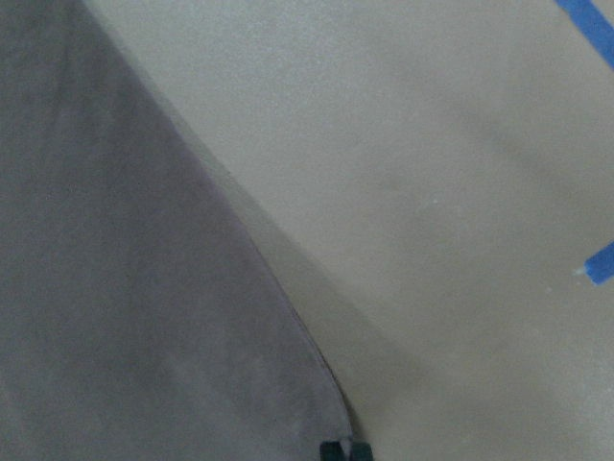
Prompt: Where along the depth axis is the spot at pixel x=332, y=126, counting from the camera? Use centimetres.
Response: Depth: 18.6 centimetres.

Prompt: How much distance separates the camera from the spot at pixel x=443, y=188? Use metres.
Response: The spot at pixel x=443, y=188 sits about 0.179 metres away.

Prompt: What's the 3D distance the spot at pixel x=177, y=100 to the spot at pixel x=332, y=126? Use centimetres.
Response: About 7.0 centimetres apart.

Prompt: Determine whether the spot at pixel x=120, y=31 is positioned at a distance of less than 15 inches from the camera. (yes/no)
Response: yes

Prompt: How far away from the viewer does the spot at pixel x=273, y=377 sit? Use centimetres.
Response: The depth is 18.1 centimetres.

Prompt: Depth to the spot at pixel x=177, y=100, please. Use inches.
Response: The camera is 7.7 inches from the spot at pixel x=177, y=100.

